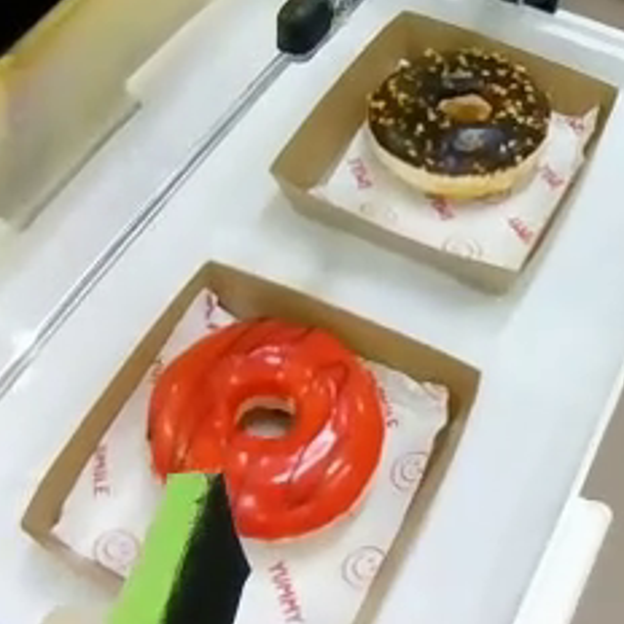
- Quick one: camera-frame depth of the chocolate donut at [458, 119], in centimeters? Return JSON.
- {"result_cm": 50}
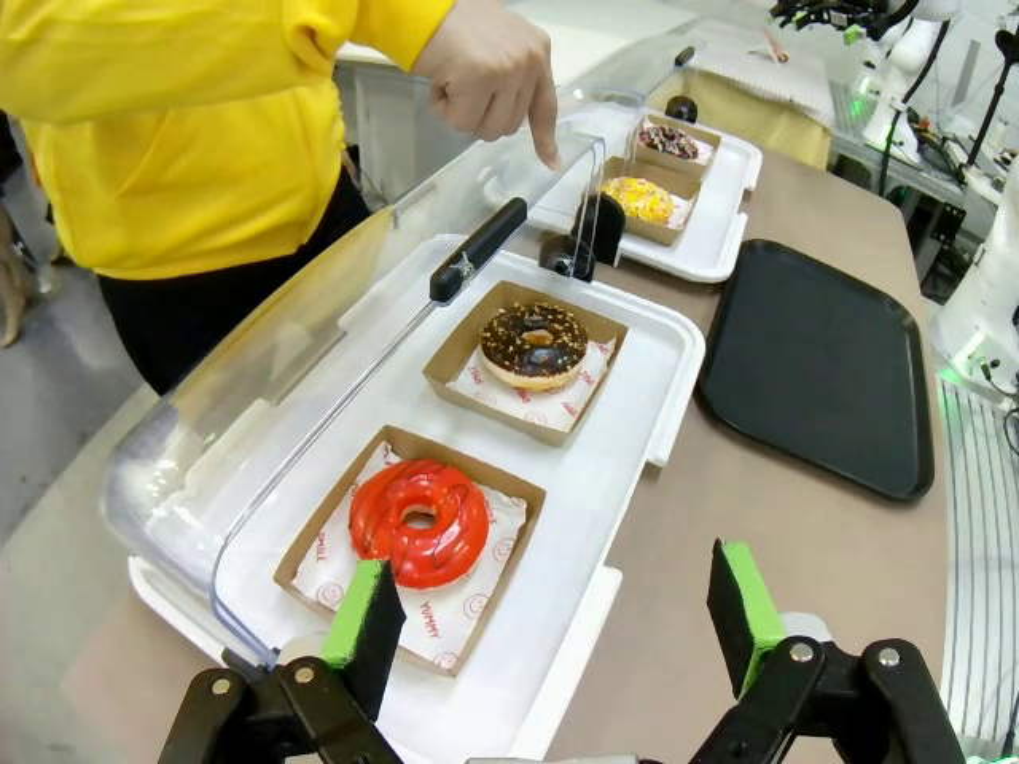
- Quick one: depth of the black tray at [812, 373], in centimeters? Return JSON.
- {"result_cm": 54}
